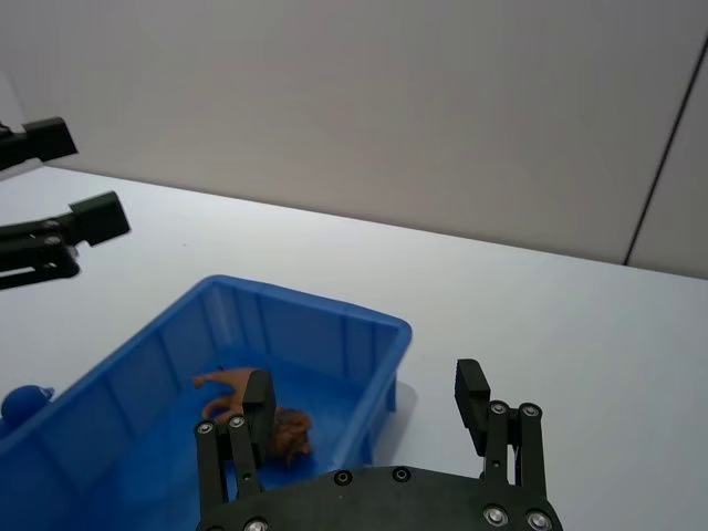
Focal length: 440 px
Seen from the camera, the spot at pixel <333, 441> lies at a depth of 31.0 cm.
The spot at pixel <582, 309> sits 42.5 cm from the camera.
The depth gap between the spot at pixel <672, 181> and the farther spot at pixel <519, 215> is 8.2 cm.
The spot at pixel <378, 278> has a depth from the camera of 48.0 cm.
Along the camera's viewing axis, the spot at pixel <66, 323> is 43.4 cm out.
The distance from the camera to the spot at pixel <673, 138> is 41.1 cm.
